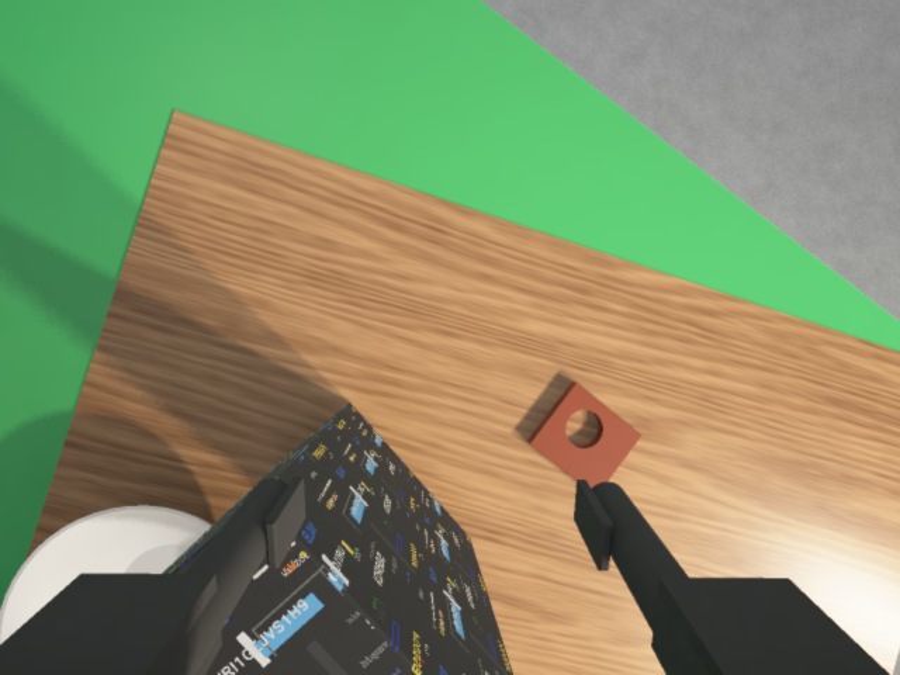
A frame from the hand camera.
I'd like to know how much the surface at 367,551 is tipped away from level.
90°.
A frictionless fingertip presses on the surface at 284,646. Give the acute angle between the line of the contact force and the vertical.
0°.
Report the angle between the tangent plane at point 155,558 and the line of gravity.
90°.
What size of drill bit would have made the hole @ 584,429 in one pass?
2.7 cm.
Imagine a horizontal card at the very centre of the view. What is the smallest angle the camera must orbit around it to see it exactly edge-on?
85°.
